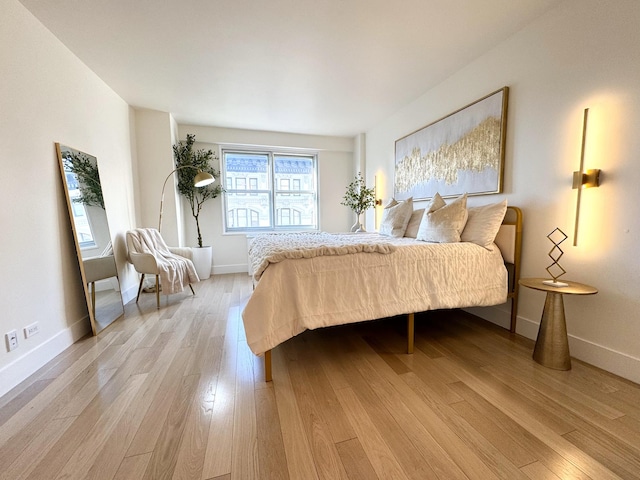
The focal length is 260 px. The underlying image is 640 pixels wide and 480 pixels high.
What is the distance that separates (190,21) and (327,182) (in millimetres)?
3453

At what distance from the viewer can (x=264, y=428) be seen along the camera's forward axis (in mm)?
1256

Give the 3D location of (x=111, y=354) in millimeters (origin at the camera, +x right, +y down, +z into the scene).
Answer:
(-1557, 855, 1961)

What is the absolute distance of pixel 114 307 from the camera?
2.67 m

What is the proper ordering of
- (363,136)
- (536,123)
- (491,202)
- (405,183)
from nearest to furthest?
(536,123)
(491,202)
(405,183)
(363,136)

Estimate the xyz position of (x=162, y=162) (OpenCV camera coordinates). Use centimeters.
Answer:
(-228, -112, 380)

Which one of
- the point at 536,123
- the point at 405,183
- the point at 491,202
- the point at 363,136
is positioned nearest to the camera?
the point at 536,123

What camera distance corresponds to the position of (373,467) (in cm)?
105

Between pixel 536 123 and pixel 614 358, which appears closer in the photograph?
pixel 614 358

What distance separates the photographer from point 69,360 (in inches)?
74.2

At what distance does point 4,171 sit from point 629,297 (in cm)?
394

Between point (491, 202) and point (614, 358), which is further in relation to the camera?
point (491, 202)

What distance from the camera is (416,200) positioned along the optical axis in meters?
3.40

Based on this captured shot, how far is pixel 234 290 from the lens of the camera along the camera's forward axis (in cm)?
364

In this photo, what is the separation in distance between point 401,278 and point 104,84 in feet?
12.2

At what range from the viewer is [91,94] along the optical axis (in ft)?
8.64

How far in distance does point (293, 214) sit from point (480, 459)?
4.49 m

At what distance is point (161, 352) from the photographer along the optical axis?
1983 millimetres

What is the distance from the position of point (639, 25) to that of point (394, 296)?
6.90 ft

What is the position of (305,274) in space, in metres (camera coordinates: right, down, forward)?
(-0.09, 0.22, 1.66)

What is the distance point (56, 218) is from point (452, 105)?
150 inches

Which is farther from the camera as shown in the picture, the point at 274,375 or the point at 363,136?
the point at 363,136

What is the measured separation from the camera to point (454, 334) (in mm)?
2287
